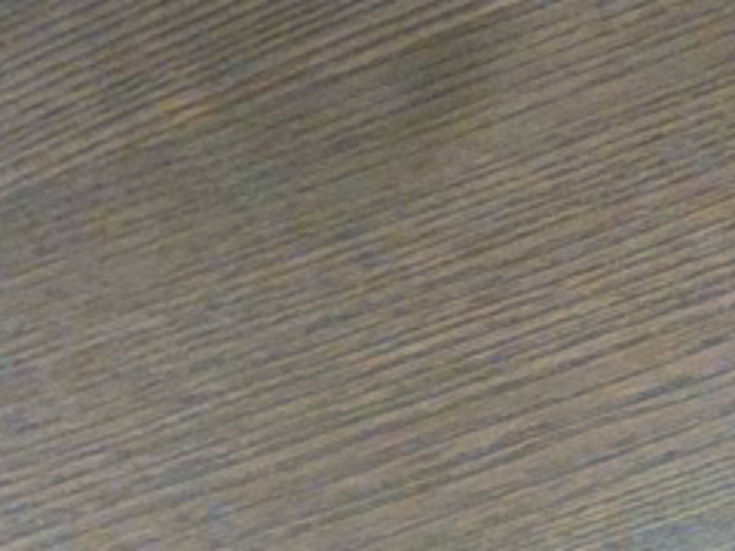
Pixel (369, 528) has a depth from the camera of 217 millimetres.
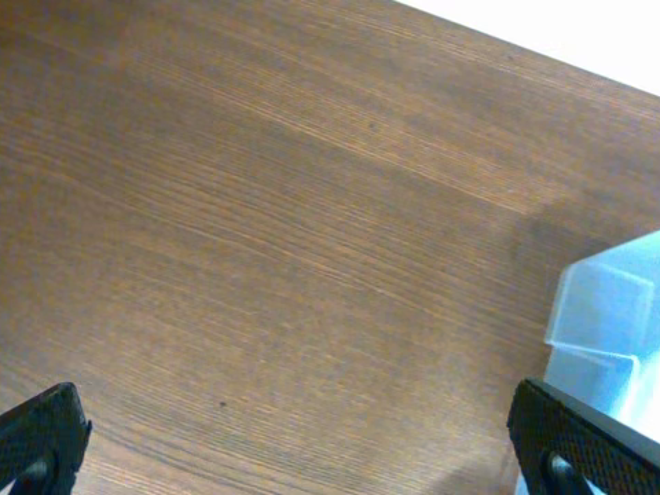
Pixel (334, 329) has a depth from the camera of 337 millimetres.
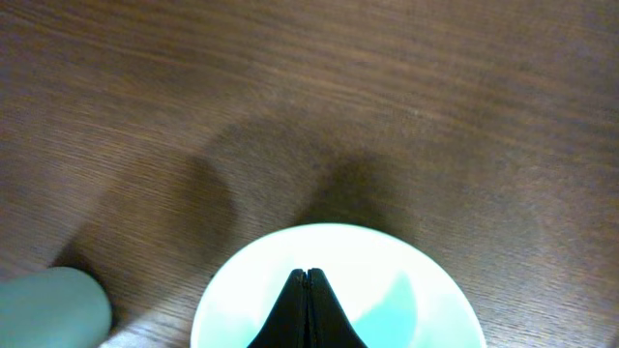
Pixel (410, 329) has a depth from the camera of 164 millimetres.
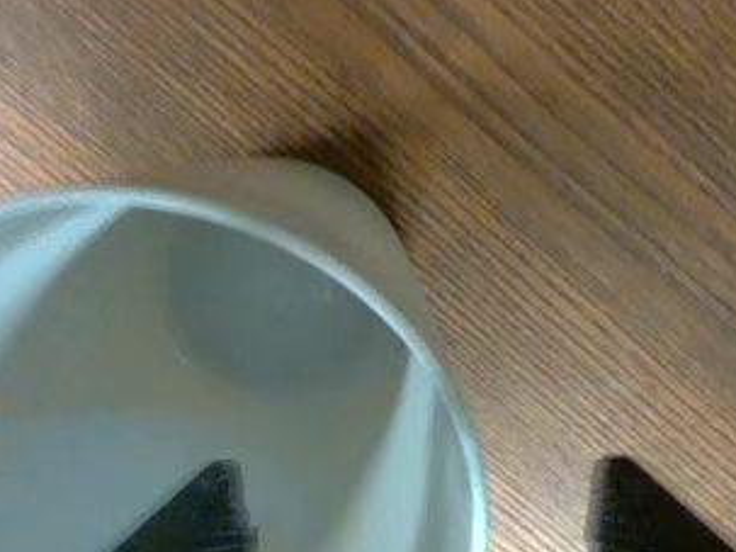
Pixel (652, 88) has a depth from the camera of 152 millimetres.
